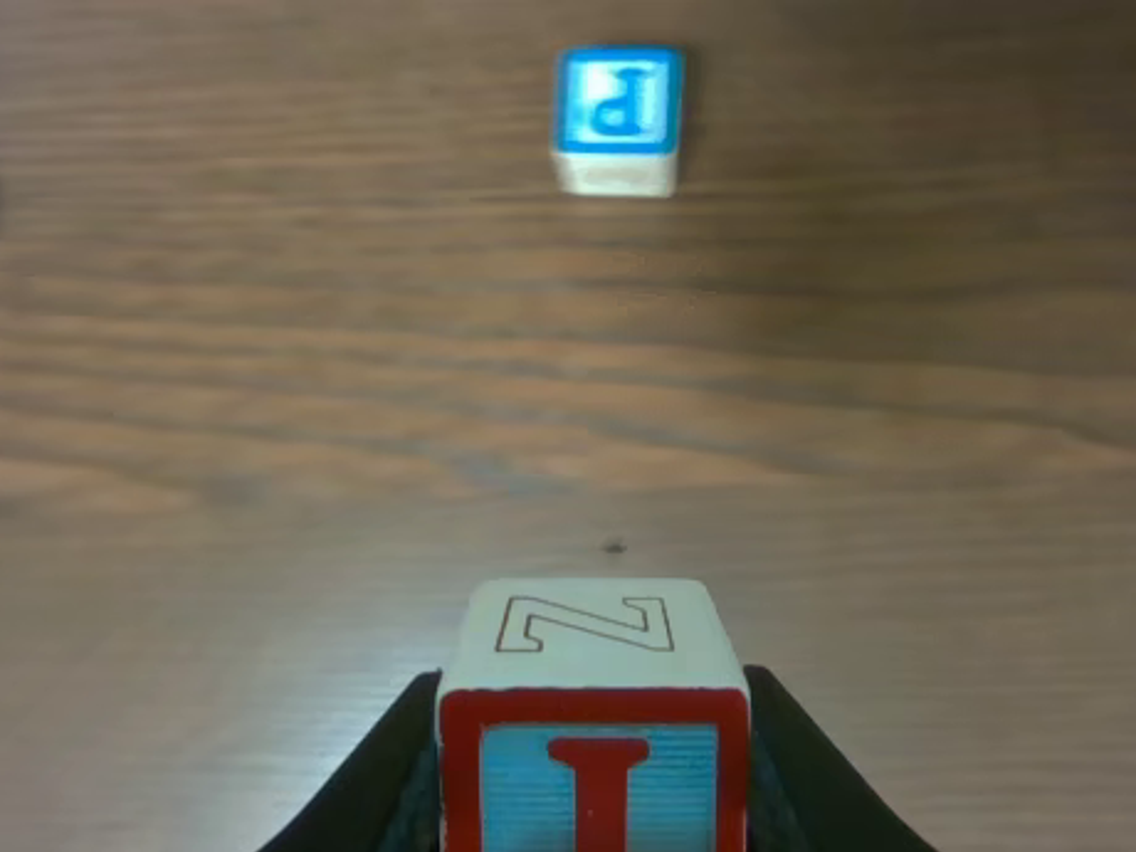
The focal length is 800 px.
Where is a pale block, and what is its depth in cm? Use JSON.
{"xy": [618, 90], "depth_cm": 21.1}
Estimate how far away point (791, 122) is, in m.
0.237
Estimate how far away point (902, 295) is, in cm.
23.1
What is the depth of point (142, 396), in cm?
25.2
